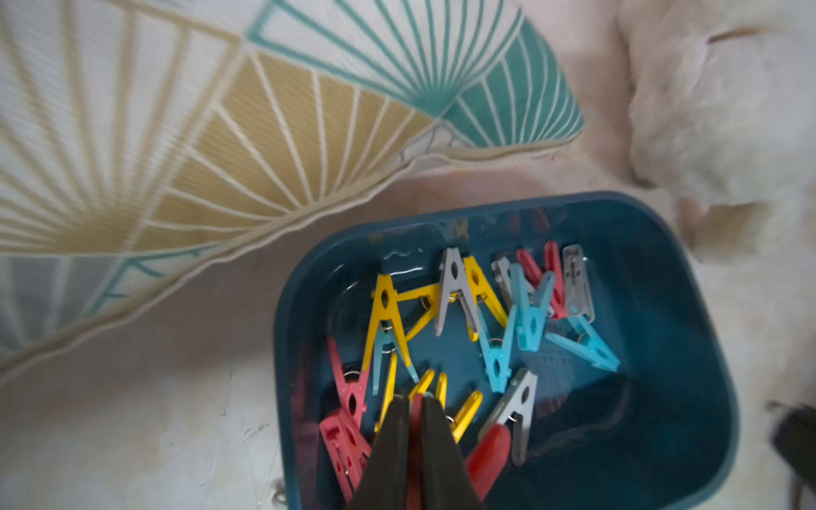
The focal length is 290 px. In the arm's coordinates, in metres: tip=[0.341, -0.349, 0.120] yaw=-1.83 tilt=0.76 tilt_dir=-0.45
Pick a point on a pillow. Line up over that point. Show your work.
Pillow: pixel (205, 123)
Where the gripper would land: (411, 414)
Error right in the picture ≈ -0.066 m
Error up in the picture ≈ 0.083 m
Picture right, in the arm's axes = (cos(yaw), sin(yaw)) = (cos(-1.83), sin(-1.83)) = (-0.256, -0.967)
Picture up, in the arm's axes = (-sin(yaw), cos(yaw)) = (0.967, -0.256)
Move = error right × picture right + error up × picture up = -0.066 × (-0.256, -0.967) + 0.083 × (0.967, -0.256) = (0.097, 0.043) m
Target = tip + move = (0.341, -0.349) + (0.097, 0.043) = (0.438, -0.306) m
Distance to move = √(0.097² + 0.043²) = 0.106 m
Lined up before moving (within 0.02 m)? 0.106 ≥ 0.02, so no
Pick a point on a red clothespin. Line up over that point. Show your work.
Red clothespin: pixel (349, 390)
Where the gripper would land: (411, 414)
Error right in the picture ≈ -0.022 m
Error up in the picture ≈ -0.007 m (as if seen from straight overhead; perspective puts the point's pixel above the landing spot)
Picture right, in the arm's axes = (cos(yaw), sin(yaw)) = (cos(-1.83), sin(-1.83)) = (-0.256, -0.967)
Picture up, in the arm's axes = (-sin(yaw), cos(yaw)) = (0.967, -0.256)
Move = error right × picture right + error up × picture up = -0.022 × (-0.256, -0.967) + (-0.007) × (0.967, -0.256) = (-0.001, 0.023) m
Target = tip + move = (0.341, -0.349) + (-0.001, 0.023) = (0.340, -0.326) m
Distance to move = √((-0.001)² + 0.023²) = 0.023 m
Lined up before moving (within 0.02 m)? 0.023 ≥ 0.02, so no
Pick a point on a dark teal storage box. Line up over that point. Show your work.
Dark teal storage box: pixel (636, 445)
Where the gripper would land: (411, 414)
Error right in the picture ≈ 0.169 m
Error up in the picture ≈ -0.043 m
Picture right, in the arm's axes = (cos(yaw), sin(yaw)) = (cos(-1.83), sin(-1.83)) = (-0.256, -0.967)
Picture up, in the arm's axes = (-sin(yaw), cos(yaw)) = (0.967, -0.256)
Move = error right × picture right + error up × picture up = 0.169 × (-0.256, -0.967) + (-0.043) × (0.967, -0.256) = (-0.085, -0.152) m
Target = tip + move = (0.341, -0.349) + (-0.085, -0.152) = (0.256, -0.501) m
Distance to move = √((-0.085)² + (-0.152)²) = 0.174 m
Lined up before moving (within 0.02 m)? 0.174 ≥ 0.02, so no
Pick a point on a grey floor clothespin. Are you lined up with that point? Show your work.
Grey floor clothespin: pixel (514, 408)
Where the gripper would land: (411, 414)
Error right in the picture ≈ 0.088 m
Error up in the picture ≈ -0.020 m (as if seen from straight overhead; perspective puts the point's pixel above the landing spot)
Picture right, in the arm's axes = (cos(yaw), sin(yaw)) = (cos(-1.83), sin(-1.83)) = (-0.256, -0.967)
Picture up, in the arm's axes = (-sin(yaw), cos(yaw)) = (0.967, -0.256)
Move = error right × picture right + error up × picture up = 0.088 × (-0.256, -0.967) + (-0.020) × (0.967, -0.256) = (-0.042, -0.080) m
Target = tip + move = (0.341, -0.349) + (-0.042, -0.080) = (0.299, -0.429) m
Distance to move = √((-0.042)² + (-0.080)²) = 0.090 m
Lined up (within 0.02 m)? 0.090 ≥ 0.02, so no
